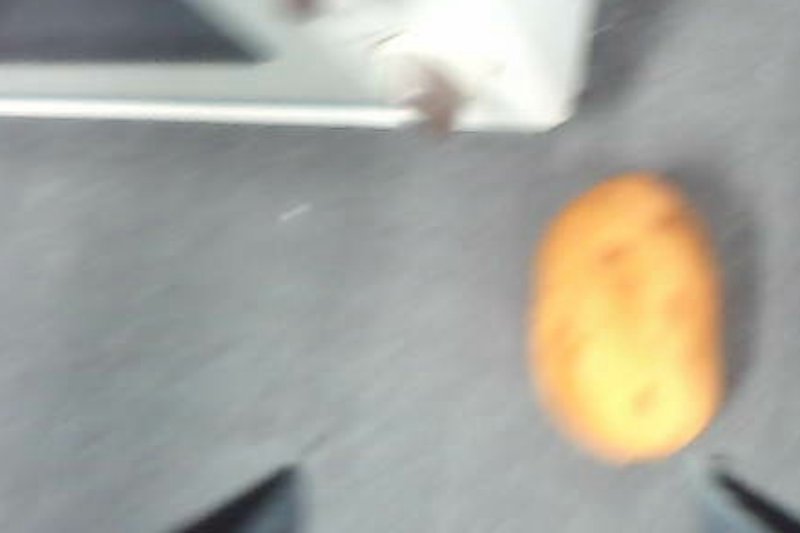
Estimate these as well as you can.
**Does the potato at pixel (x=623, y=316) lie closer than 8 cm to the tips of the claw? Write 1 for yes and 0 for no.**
0

